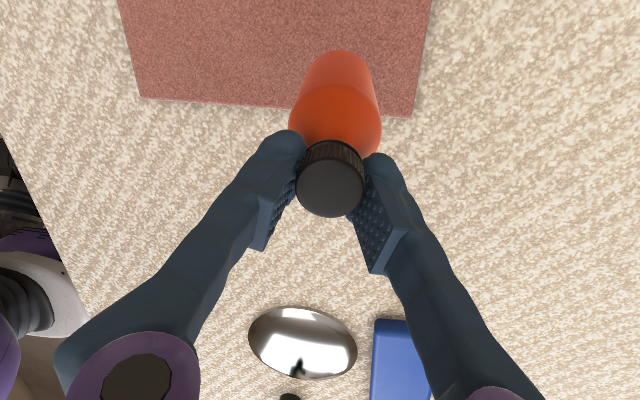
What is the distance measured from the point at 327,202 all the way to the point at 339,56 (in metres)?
0.117

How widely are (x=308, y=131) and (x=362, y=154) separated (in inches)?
0.94

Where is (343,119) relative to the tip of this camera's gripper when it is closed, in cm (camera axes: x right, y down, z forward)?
(0.7, -2.2, -0.1)

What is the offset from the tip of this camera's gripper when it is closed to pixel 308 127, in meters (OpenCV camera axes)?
(-0.007, -0.019, 0.002)

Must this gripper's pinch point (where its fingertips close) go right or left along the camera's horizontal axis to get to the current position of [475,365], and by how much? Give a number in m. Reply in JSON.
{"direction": "right", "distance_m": 0.030}

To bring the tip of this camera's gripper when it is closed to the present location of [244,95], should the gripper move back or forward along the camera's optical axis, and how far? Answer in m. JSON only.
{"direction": "forward", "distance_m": 0.189}

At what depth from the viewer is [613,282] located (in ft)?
1.261

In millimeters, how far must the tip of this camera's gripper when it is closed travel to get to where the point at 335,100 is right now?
31

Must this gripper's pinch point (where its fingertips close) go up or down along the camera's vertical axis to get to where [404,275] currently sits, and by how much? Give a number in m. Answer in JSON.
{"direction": "down", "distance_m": 0.032}

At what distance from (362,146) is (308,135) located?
2.2cm

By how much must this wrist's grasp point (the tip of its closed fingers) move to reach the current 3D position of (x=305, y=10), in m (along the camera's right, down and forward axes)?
(-0.015, -0.145, 0.145)

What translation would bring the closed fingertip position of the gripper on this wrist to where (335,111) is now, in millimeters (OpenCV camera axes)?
(4, -25, 1)

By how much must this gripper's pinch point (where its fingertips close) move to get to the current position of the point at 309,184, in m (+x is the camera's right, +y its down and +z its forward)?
(-0.006, 0.005, -0.022)

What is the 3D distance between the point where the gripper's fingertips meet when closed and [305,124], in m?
0.023

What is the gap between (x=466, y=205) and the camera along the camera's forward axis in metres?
0.361

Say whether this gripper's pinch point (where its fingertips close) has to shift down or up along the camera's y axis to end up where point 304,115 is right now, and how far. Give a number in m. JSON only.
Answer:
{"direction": "up", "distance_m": 0.025}

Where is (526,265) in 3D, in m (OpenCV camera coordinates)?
(0.236, 0.075, 0.390)

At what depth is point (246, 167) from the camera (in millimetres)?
107

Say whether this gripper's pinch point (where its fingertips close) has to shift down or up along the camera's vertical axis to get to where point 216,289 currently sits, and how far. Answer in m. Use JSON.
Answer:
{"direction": "down", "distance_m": 0.031}

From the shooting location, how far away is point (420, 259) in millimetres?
96
